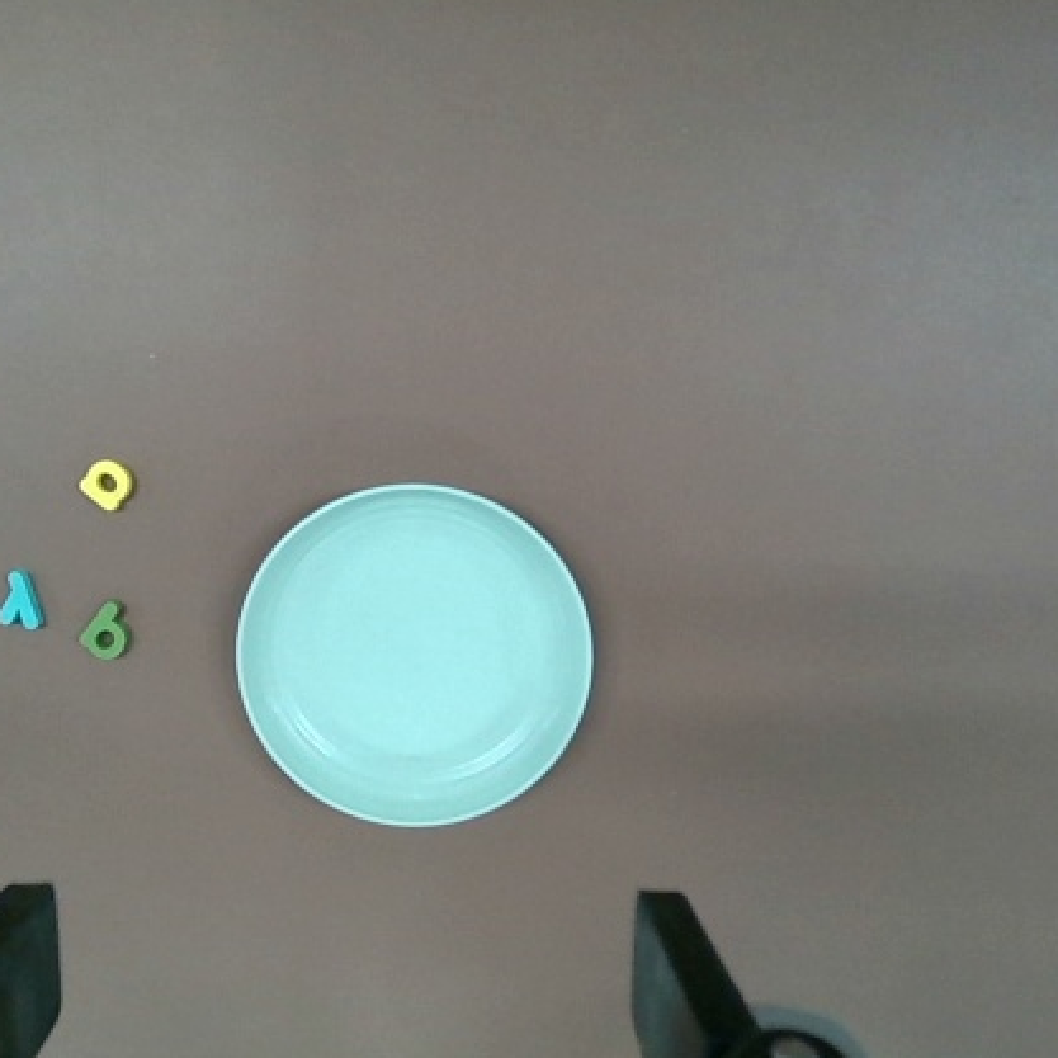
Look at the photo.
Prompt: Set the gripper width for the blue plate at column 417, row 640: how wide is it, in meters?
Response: 0.198 meters wide.

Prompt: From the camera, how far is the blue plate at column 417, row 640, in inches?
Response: It's roughly 22.3 inches from the lens.

